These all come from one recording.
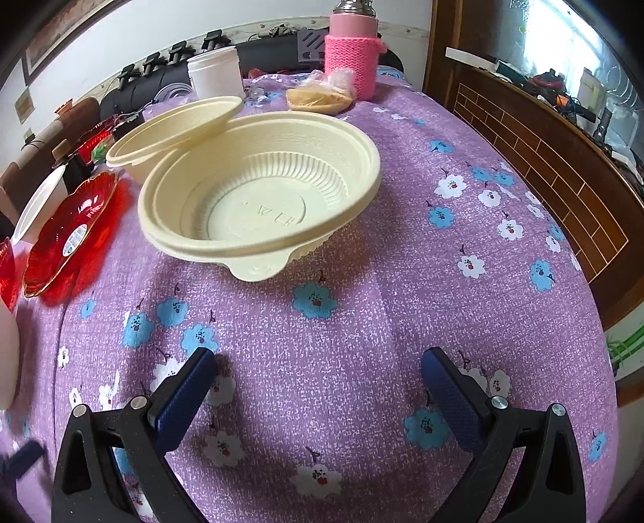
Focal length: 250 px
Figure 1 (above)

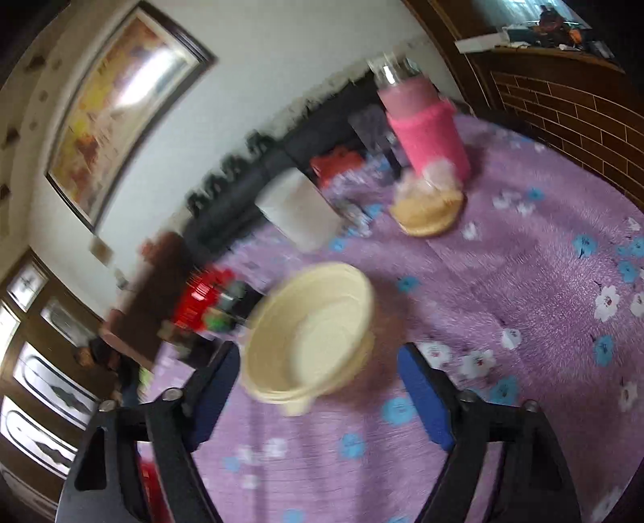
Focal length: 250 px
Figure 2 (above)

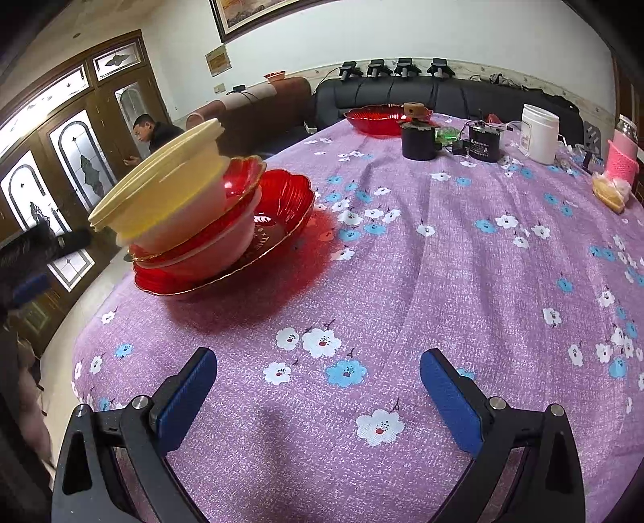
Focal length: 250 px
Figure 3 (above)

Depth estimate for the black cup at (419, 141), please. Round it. 32 centimeters
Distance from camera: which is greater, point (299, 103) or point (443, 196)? Point (299, 103)
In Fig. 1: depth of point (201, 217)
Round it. 17 centimeters
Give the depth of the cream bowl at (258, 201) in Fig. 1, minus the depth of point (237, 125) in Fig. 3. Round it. -97 centimeters
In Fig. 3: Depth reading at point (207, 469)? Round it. 11 centimeters
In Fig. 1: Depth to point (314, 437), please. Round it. 10 centimeters
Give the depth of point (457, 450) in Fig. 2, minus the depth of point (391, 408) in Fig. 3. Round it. -8 centimeters
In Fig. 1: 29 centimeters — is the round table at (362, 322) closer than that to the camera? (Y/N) Y
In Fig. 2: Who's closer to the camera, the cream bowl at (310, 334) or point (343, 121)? The cream bowl at (310, 334)
